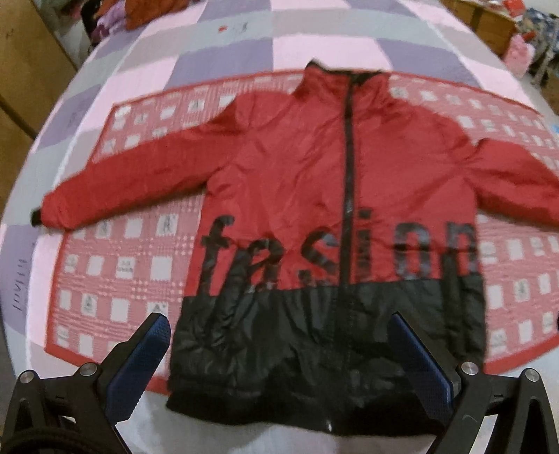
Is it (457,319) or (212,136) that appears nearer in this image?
(457,319)

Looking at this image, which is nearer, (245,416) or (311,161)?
(245,416)

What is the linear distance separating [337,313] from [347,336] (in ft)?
0.122

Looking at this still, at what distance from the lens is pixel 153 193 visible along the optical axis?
382 mm

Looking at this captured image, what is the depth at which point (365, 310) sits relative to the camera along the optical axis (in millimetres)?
288

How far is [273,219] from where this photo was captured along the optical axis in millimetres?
360

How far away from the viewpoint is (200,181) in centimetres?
38.7

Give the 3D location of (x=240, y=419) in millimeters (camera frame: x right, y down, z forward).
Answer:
(-49, 250, 212)

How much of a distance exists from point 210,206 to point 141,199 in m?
0.157

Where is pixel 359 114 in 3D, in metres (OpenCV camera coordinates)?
(0.180, -0.255, 0.423)

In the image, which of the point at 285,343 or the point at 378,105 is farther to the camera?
the point at 378,105

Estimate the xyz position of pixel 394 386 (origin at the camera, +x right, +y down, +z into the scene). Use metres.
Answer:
(0.167, 0.223, 0.229)

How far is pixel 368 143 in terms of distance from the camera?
410 millimetres

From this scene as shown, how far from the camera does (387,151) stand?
1.303 feet

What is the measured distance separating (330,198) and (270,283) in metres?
0.173

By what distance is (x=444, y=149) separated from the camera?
381 mm

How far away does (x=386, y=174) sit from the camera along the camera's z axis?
1.239 ft

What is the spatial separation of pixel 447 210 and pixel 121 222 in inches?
26.03

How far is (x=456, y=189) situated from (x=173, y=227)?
562 millimetres

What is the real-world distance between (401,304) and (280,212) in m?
0.243

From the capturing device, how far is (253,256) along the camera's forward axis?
0.337 metres
